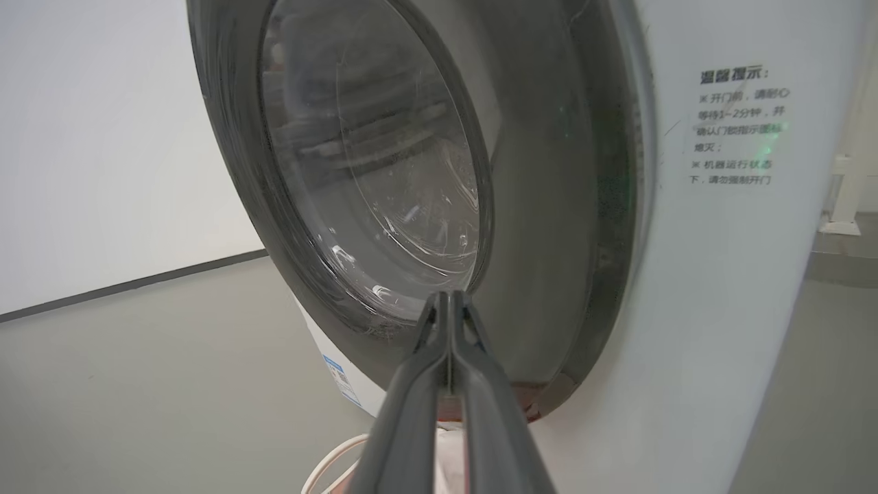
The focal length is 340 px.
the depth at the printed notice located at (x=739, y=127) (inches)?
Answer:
It's roughly 5.2 inches from the lens.
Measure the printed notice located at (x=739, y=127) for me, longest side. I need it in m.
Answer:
I'd put the printed notice located at (x=739, y=127) at 0.048 metres.
